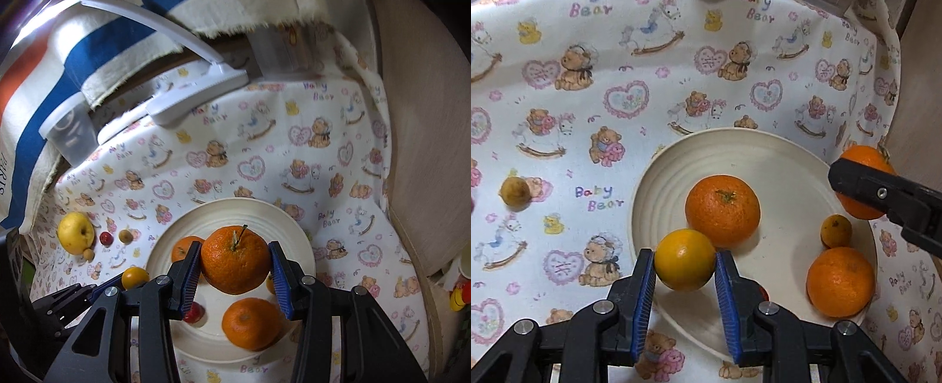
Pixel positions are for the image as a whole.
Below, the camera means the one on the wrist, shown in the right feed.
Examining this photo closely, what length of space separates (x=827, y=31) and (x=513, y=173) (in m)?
0.32

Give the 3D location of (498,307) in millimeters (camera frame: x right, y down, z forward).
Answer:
(-134, 78, 122)

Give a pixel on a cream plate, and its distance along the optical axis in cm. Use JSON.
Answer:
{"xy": [771, 146], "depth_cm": 24.3}

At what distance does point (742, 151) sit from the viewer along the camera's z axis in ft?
0.78

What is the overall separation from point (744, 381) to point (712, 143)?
0.610ft

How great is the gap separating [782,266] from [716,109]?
145 mm

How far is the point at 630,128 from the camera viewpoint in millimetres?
212

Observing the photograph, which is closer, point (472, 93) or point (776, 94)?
point (472, 93)

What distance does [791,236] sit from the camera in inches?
8.02

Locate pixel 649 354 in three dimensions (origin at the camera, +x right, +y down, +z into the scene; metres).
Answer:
(-0.031, 0.097, 0.134)

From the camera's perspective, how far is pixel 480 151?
15.9cm

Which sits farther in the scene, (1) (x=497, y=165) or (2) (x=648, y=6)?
(1) (x=497, y=165)

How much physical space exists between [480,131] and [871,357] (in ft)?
0.86

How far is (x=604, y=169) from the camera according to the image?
0.21 metres

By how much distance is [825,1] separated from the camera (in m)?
0.21

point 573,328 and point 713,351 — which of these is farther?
point 713,351

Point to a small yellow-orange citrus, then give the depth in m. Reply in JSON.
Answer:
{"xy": [684, 265], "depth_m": 0.108}

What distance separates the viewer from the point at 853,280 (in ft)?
0.47

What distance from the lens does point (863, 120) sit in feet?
1.04
